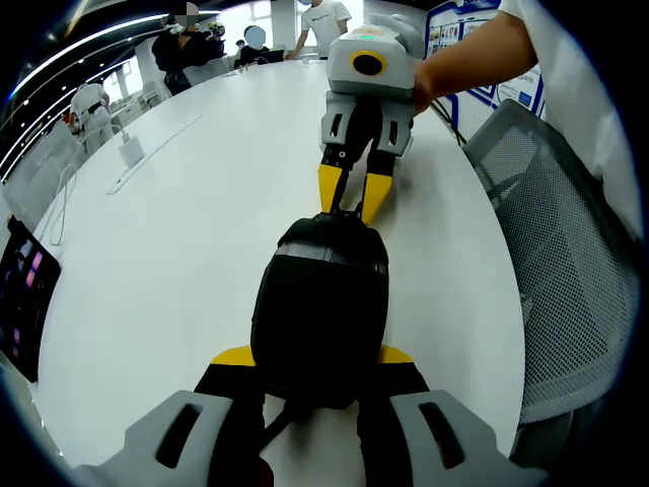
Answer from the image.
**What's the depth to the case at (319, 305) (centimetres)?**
about 6.3 cm

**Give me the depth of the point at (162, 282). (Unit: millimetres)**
about 148 mm

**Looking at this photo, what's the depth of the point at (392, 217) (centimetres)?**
about 19.3 cm

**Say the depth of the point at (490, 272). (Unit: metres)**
about 0.157 m

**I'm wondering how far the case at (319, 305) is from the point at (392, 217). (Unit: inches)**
about 6.1 in

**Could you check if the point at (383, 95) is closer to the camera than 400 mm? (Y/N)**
Y

